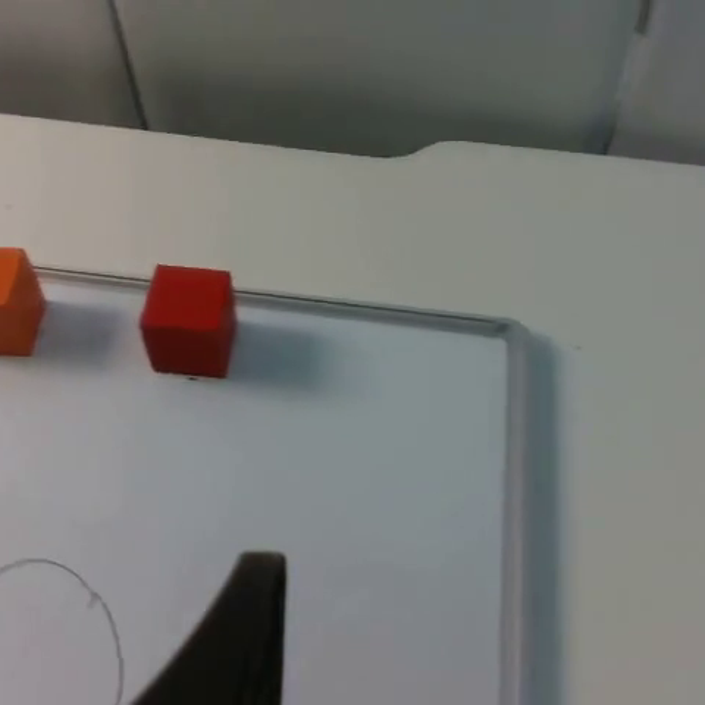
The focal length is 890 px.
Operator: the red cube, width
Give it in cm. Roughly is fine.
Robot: roughly 6 cm
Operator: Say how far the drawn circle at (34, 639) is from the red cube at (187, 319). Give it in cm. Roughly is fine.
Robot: roughly 20 cm
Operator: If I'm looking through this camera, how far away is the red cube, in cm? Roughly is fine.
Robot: roughly 53 cm
